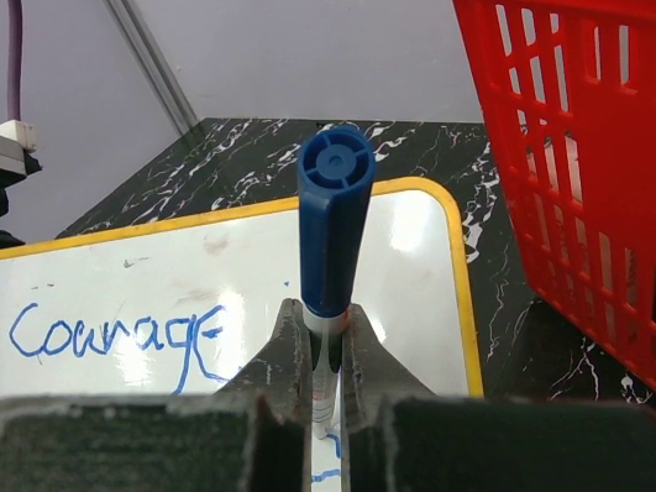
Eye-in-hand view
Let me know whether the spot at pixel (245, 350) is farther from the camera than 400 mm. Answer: No.
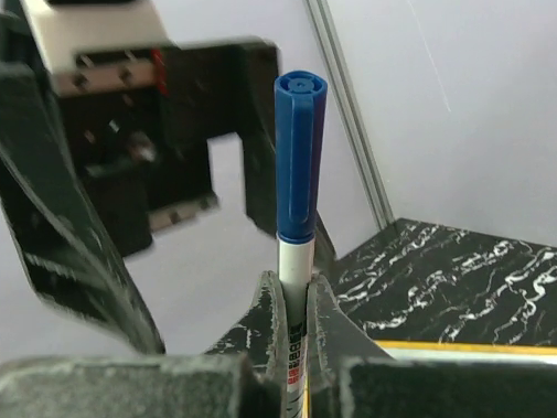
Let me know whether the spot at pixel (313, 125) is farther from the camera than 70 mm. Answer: Yes.
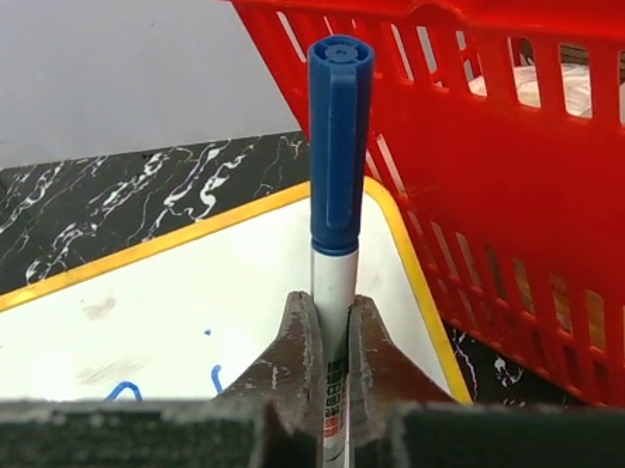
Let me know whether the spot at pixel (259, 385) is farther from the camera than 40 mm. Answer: Yes.
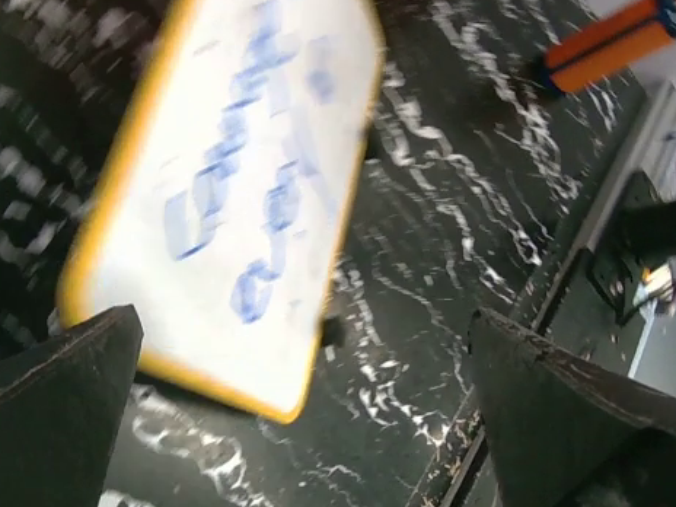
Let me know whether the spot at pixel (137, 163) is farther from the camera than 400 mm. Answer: No.
